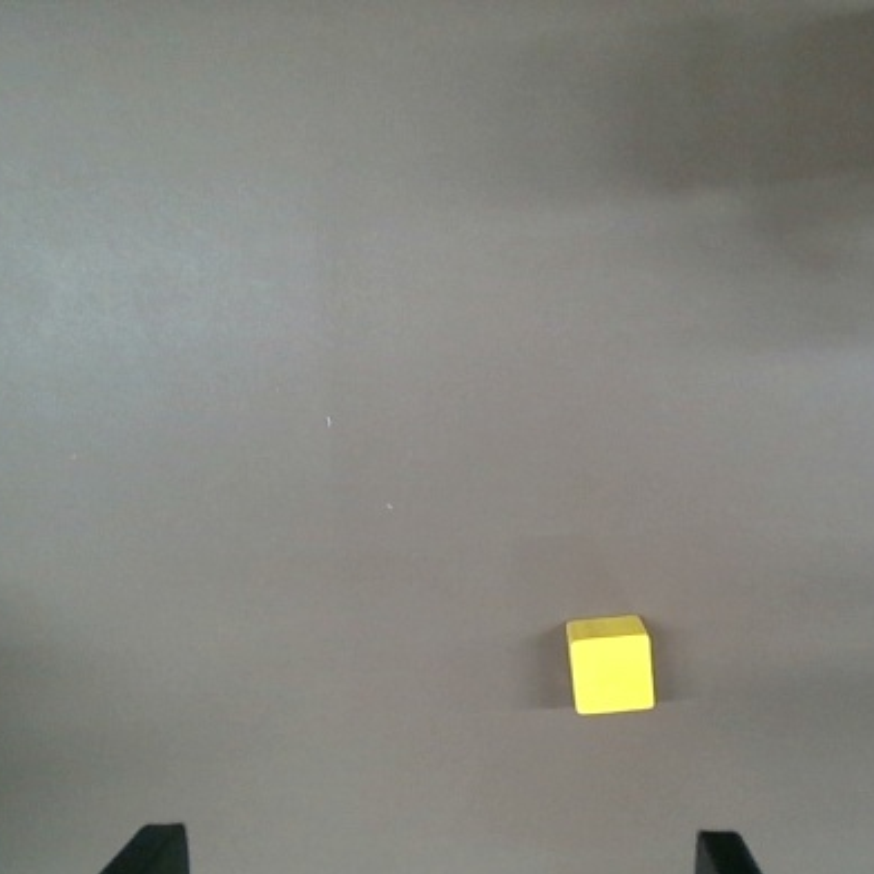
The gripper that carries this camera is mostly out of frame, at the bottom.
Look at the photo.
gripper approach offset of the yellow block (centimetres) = 37.1
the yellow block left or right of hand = right
